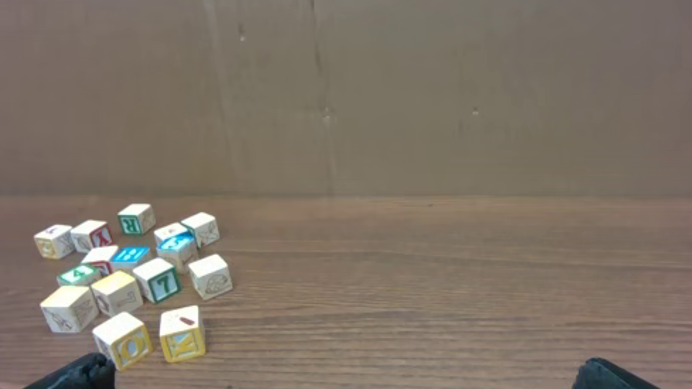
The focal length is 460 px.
(1) Tell me the distance from the camera to pixel x=292, y=227.
(A) 32.1 centimetres
(B) 17.9 centimetres
(C) 57.6 centimetres
(D) 103.3 centimetres
Solution: C
(2) When you look at this picture and think about how far things are from the camera, which would you say is nearer, pixel x=319, y=224 or pixel x=40, y=33?
(A) pixel x=319, y=224
(B) pixel x=40, y=33
Solution: A
(3) What distance is pixel x=92, y=137 from the camera at?
(A) 72.6 centimetres
(B) 319.0 centimetres
(C) 668.8 centimetres
(D) 152.1 centimetres
Solution: A
(4) I want to know how far pixel x=674, y=344 is from the camera.
(A) 33.3 centimetres
(B) 62.3 centimetres
(C) 17.8 centimetres
Solution: A
